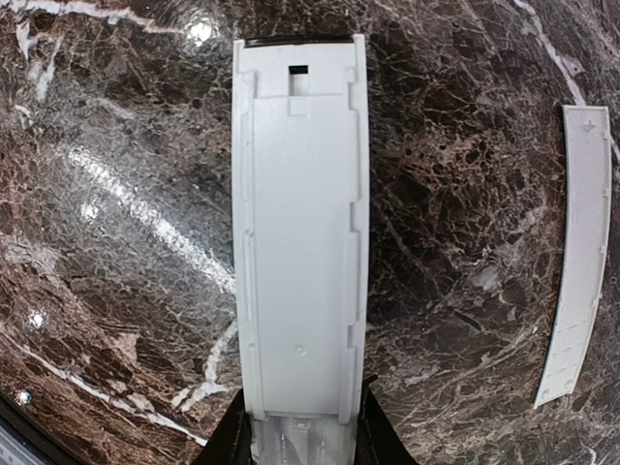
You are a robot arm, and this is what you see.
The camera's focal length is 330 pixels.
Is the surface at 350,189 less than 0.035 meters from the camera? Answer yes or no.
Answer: no
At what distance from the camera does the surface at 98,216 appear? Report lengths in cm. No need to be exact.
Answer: 11 centimeters
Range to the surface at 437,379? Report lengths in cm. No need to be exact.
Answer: 13 centimeters
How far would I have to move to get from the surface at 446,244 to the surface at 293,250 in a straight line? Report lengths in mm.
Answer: 67 millimeters
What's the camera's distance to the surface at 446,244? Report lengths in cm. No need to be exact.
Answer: 11 centimeters
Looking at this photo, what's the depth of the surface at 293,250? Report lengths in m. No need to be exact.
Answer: 0.07 meters
